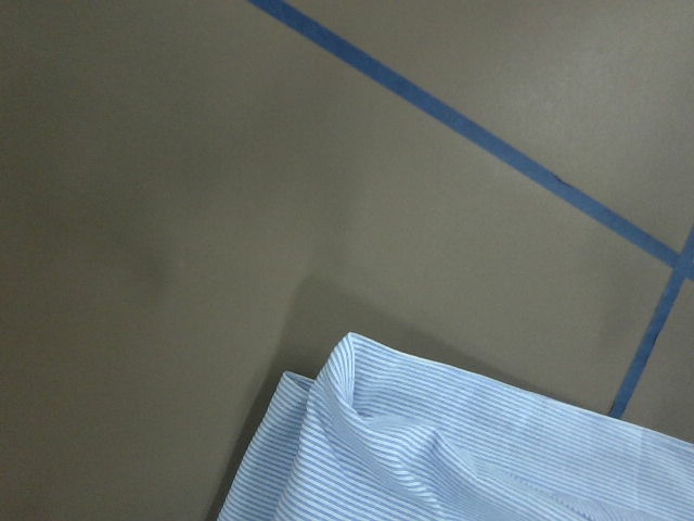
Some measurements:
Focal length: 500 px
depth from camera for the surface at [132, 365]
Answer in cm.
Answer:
Roughly 24.1 centimeters.
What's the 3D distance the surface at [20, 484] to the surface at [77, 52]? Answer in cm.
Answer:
20.2 centimeters or so.
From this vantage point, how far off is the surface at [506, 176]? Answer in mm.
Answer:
Approximately 280 millimeters.
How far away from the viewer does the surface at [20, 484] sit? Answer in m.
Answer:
It's 0.231 meters away.
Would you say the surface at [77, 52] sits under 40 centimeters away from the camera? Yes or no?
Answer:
yes
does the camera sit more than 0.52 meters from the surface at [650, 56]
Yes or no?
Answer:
no
